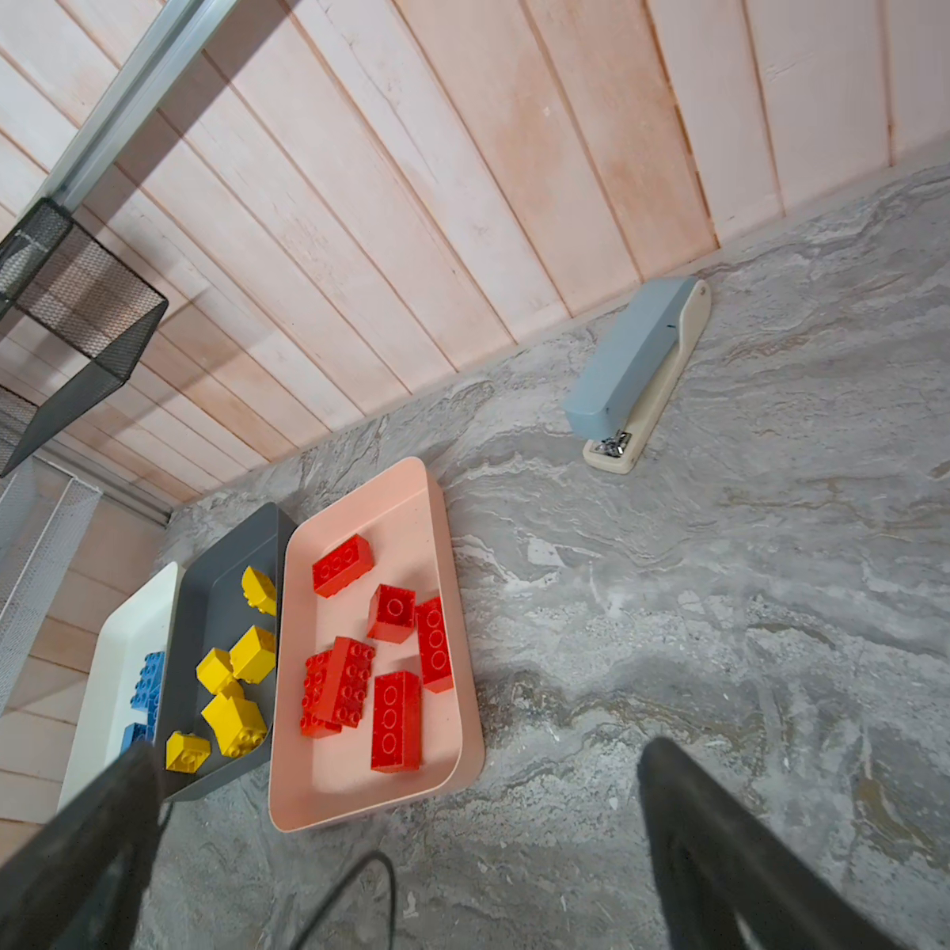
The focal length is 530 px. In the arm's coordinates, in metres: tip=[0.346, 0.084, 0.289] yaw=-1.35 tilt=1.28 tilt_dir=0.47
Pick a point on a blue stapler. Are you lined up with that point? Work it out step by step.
Blue stapler: pixel (617, 400)
Spot straight below the gripper: (747, 887)
Offset right in the image ≈ 0.032 m, ignoring height (the point only appears left of the landing spot because of the viewpoint)
Offset up in the image ≈ 0.254 m
Image right, in the arm's axes = (cos(yaw), sin(yaw)) = (cos(-1.35), sin(-1.35)) = (0.219, -0.976)
Image up, in the arm's axes = (-sin(yaw), cos(yaw)) = (0.976, 0.219)
Move = offset right × image right + offset up × image up = 0.032 × (0.219, -0.976) + 0.254 × (0.976, 0.219) = (0.255, 0.024) m
New position = tip + move = (0.346, 0.084) + (0.255, 0.024) = (0.601, 0.108) m
Distance to move = √(0.255² + 0.024²) = 0.256 m
Lined up (within 0.02 m)? 0.256 ≥ 0.02, so no
